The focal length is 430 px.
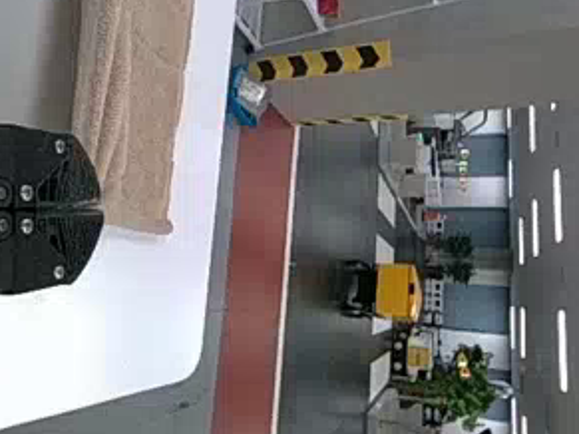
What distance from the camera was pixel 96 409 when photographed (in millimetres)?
1404

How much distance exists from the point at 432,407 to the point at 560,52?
744.7cm

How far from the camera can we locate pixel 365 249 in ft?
19.11

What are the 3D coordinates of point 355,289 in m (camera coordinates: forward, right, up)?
(4.905, 0.711, -0.804)

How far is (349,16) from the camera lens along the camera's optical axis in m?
2.25

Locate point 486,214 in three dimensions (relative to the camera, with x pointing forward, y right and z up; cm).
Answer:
(1371.0, 592.4, 9.8)

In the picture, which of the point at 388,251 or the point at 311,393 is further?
the point at 388,251

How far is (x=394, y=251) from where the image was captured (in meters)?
8.56

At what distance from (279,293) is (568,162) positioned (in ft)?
20.89

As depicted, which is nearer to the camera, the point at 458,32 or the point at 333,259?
the point at 458,32

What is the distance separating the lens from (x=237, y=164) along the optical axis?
235.2 centimetres

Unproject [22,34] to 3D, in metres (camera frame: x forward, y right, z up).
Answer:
(0.309, -0.205, 0.140)

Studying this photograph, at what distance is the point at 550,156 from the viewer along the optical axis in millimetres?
8425

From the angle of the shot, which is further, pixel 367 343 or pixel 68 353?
pixel 367 343

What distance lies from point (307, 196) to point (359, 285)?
170.0cm

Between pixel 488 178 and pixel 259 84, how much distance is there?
42.698ft

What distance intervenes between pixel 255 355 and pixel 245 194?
98.3 cm

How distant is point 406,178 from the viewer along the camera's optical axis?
27.430ft

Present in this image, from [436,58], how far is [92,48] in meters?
2.12

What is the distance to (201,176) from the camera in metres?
0.55

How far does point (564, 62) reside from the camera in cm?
215.3

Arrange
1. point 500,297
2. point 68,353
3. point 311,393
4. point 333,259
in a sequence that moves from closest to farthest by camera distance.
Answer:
1. point 68,353
2. point 311,393
3. point 333,259
4. point 500,297

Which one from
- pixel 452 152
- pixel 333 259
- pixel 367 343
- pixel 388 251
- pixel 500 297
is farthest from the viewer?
pixel 500 297
